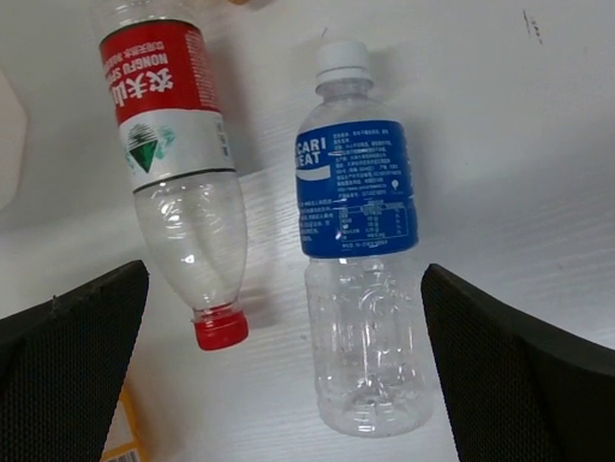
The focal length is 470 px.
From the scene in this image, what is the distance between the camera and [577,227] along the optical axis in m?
0.268

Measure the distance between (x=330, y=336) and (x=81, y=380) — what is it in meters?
0.171

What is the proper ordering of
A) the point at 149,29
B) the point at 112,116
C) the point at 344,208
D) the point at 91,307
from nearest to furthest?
the point at 91,307 < the point at 344,208 < the point at 149,29 < the point at 112,116

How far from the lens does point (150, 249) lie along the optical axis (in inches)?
11.22

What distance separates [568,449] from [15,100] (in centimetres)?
40.0

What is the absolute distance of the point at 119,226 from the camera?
33.7 cm

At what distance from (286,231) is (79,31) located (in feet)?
0.697

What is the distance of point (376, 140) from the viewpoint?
0.245 meters

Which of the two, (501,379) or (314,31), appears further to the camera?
(314,31)

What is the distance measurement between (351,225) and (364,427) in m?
0.107

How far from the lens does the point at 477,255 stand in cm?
28.2

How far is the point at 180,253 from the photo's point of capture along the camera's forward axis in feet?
0.902

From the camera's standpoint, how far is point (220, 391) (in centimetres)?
32.7

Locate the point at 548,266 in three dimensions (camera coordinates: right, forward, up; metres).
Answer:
(0.139, 0.273, -0.020)

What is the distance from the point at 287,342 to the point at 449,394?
200mm

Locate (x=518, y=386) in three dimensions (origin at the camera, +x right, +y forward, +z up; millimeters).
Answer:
(37, 83, -27)

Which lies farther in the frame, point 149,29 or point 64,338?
point 149,29

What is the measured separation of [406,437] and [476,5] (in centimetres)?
26.7

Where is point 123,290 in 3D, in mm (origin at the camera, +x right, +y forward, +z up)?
(-52, 132, -17)

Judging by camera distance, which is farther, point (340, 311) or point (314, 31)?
point (314, 31)

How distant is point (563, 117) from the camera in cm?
26.5

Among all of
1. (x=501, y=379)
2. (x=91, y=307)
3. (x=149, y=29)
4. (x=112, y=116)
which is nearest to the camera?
(x=501, y=379)

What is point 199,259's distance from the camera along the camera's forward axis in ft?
0.904
